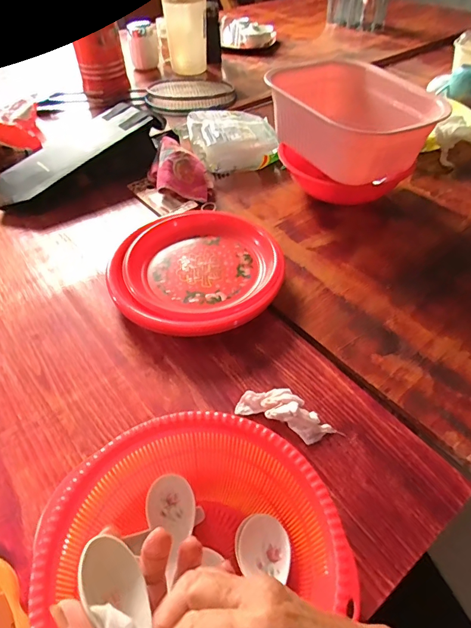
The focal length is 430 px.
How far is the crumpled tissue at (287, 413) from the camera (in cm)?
50.0
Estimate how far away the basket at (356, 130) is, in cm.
77.1
